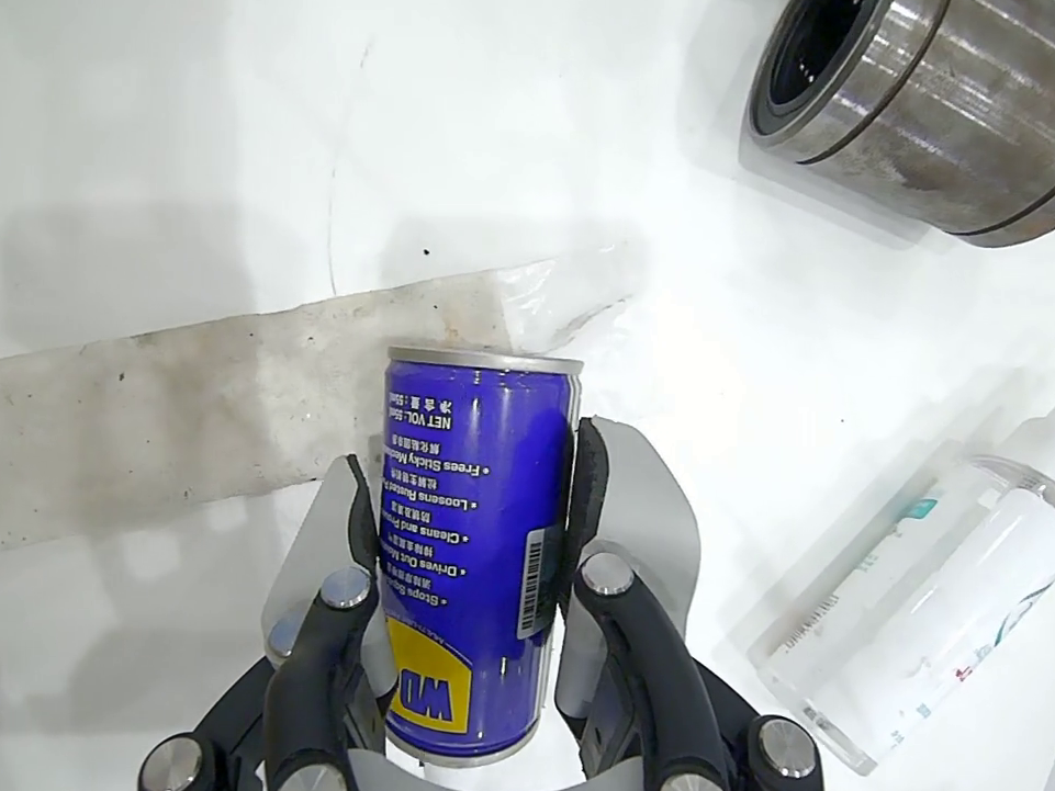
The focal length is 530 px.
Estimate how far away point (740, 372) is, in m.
0.15
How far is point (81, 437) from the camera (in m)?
0.14
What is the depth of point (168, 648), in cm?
15.3
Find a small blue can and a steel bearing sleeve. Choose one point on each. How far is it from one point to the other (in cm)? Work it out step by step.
Small blue can: pixel (475, 554), depth ≈ 10.0 cm
Steel bearing sleeve: pixel (949, 94), depth ≈ 9.6 cm
Difference across the image ≈ 13.2 cm
Depth difference = 10.0 − 9.6 = 0.4 cm
Distance = √(difference across the image² + depth difference²) = √(13.2² + 0.4²) = 13.2 cm
